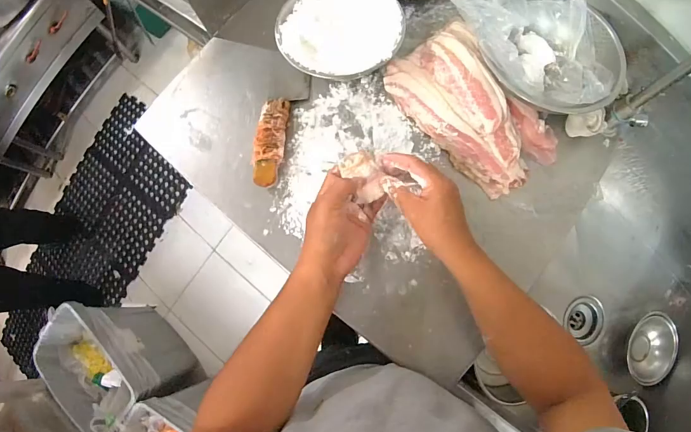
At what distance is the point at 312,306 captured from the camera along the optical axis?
1.250 ft

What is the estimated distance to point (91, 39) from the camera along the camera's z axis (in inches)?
48.81

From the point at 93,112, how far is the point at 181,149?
132.5cm

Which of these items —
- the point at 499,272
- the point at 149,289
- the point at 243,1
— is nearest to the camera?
the point at 499,272

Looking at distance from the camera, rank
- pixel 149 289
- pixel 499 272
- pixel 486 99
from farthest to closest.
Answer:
pixel 149 289
pixel 486 99
pixel 499 272

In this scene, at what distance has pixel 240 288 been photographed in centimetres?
134.9

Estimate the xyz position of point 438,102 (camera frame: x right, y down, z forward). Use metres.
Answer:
(0.124, -0.154, 0.501)

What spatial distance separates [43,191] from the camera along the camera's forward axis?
4.752ft

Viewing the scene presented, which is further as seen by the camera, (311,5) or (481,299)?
(311,5)

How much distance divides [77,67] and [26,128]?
1.076ft

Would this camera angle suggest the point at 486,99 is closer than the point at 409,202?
No

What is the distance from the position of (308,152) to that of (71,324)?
3.209 ft

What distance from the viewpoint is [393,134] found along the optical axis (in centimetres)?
52.0

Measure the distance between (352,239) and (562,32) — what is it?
0.421 m

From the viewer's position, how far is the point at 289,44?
1.549ft

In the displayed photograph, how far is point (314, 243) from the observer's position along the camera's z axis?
15.86 inches

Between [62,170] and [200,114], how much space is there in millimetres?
1411

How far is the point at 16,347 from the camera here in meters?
1.373

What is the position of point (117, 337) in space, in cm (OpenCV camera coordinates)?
(-64.8, 33.4, 92.9)

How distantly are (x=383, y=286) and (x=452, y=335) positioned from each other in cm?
11.2

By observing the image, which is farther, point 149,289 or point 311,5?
point 149,289

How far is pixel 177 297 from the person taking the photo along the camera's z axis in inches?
52.56

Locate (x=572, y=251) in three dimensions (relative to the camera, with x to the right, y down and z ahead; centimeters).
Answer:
(51.3, 7.6, 77.4)
